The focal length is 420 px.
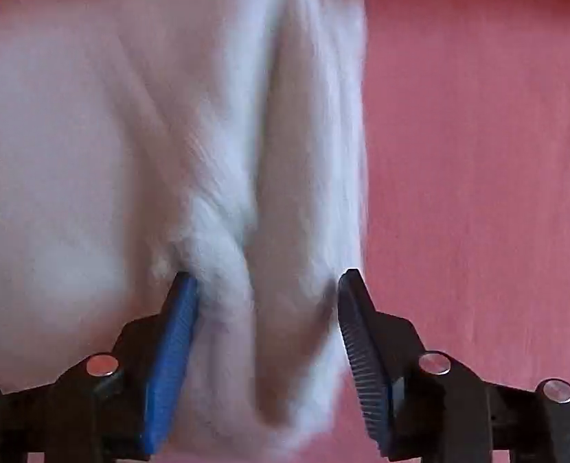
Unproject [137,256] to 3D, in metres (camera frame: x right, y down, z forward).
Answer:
(-0.050, 0.010, 0.139)

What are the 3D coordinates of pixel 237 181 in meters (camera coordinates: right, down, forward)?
(-0.015, -0.016, 0.136)

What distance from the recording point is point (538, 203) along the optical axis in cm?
13.9

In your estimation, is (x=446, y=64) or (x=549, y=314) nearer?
(x=549, y=314)

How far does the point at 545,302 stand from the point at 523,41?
12.5 cm

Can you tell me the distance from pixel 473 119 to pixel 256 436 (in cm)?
14.2

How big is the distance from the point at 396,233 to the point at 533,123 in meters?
0.078

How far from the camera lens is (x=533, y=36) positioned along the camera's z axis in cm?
16.7

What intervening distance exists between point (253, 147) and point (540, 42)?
0.152 m

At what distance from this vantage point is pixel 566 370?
11.5cm

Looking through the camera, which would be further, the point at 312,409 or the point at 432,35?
the point at 432,35

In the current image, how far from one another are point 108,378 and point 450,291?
10.7 cm

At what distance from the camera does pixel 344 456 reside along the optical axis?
12.2cm

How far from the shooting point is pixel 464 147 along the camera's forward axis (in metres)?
0.153

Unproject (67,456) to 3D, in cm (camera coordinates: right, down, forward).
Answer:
(-3.3, 3.7, 5.4)

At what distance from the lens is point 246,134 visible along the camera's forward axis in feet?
0.460

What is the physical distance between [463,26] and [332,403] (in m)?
0.176

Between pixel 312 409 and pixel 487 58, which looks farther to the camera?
pixel 487 58

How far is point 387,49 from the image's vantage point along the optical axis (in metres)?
0.178

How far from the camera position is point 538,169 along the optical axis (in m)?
0.143

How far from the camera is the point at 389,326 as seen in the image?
0.094 m
